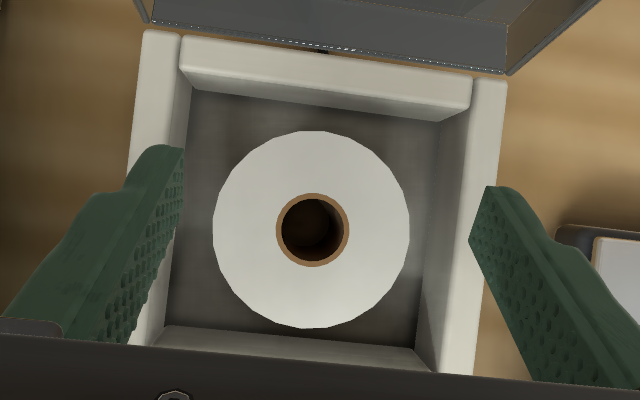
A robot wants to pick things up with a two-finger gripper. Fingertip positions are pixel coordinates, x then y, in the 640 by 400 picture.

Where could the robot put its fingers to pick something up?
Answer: [[226, 159], [410, 226]]

